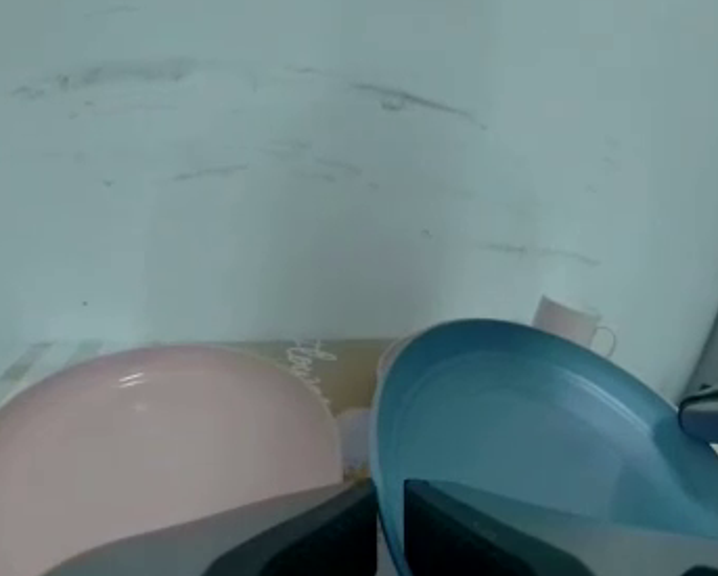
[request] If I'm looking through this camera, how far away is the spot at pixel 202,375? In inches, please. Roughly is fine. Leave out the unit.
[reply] 9
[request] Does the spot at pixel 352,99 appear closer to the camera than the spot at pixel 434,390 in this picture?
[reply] no
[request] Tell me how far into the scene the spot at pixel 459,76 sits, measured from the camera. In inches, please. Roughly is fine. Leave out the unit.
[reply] 13
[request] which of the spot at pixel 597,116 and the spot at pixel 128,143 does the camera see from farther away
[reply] spot at pixel 597,116
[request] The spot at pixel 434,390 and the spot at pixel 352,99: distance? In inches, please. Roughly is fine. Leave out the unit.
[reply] 12
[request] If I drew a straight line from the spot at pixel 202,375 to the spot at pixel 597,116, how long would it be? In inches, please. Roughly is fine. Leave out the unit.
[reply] 24
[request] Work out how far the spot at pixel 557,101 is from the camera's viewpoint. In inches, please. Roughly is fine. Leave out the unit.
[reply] 14
